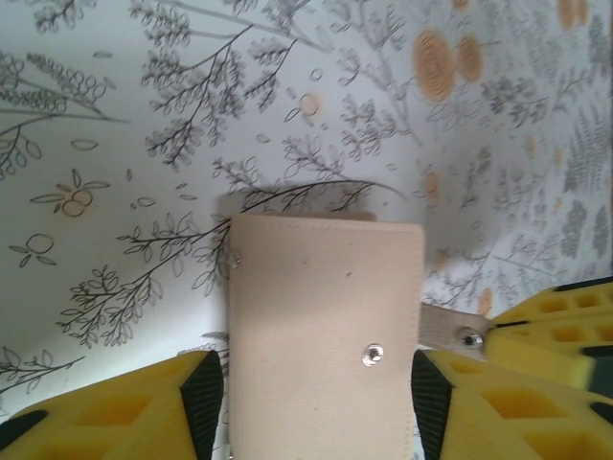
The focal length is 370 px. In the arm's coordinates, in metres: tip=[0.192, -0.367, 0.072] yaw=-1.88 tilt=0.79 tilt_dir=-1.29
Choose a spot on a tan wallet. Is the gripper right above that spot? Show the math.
Tan wallet: at (327, 289)
Where the gripper would land: (227, 324)
Gap right in the image ≈ 0.029 m
Gap up in the image ≈ 0.010 m
Image right, in the arm's axes = (cos(yaw), sin(yaw)) = (cos(-1.88), sin(-1.88)) = (-0.304, -0.953)
Image up, in the arm's axes = (-sin(yaw), cos(yaw)) = (0.953, -0.304)
Move = gap right × image right + gap up × image up = 0.029 × (-0.304, -0.953) + 0.010 × (0.953, -0.304) = (0.001, -0.031) m
Goal = tip + move = (0.192, -0.367) + (0.001, -0.031) = (0.193, -0.398) m
Length of the move = √(0.001² + (-0.031)²) = 0.031 m
Lined up (within 0.02 m)? 0.031 ≥ 0.02, so no
